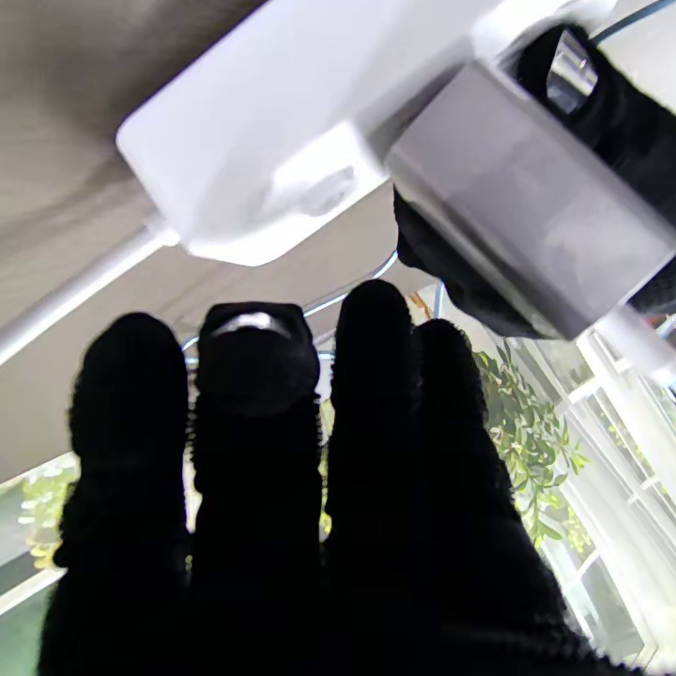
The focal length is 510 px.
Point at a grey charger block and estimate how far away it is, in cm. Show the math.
Position in the image: (552, 228)
Edges: (426, 107), (626, 300)
Size in the image = √((626 − 426)² + (300 − 107)²) = 278 px
Physical size ≈ 5.9 cm
Depth = focal length × physical size ÷ size in the image = 510 × 5.9 ÷ 278 = 10.8 cm
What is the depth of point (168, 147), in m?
0.108
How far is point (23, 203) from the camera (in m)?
0.121
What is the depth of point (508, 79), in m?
0.108
